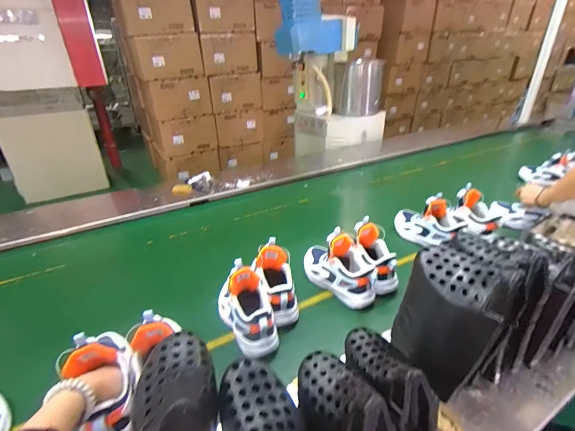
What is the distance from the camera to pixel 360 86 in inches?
65.88

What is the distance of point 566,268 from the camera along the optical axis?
1.556ft

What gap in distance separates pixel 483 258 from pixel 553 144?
7.722 feet

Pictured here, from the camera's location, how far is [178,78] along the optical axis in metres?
2.606

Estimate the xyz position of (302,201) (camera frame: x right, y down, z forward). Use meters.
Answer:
(0.056, -0.052, 1.177)

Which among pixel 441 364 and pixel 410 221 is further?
pixel 410 221

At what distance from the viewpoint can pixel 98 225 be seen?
1.012 metres

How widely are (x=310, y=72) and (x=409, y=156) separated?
71.7cm

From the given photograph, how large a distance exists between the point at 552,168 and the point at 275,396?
140.3cm

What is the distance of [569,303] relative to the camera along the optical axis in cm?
46.9

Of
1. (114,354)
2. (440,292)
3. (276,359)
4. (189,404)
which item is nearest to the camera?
(189,404)

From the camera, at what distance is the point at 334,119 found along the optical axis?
5.534ft

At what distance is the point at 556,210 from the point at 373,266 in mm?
494

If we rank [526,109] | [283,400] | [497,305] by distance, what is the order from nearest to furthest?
[283,400], [497,305], [526,109]

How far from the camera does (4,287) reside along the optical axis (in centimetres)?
79.7

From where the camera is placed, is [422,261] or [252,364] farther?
[422,261]

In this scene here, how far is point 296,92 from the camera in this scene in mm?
1907

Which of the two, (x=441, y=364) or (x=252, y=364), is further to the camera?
(x=441, y=364)

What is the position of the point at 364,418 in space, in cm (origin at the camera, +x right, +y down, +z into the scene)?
(7.7, 20.3, 31.5)

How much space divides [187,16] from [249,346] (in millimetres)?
2620

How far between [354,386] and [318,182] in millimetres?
1052

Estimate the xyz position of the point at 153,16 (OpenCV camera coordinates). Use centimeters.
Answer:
(-97.7, -145.4, 230.7)

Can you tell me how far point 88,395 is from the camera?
1.290 feet
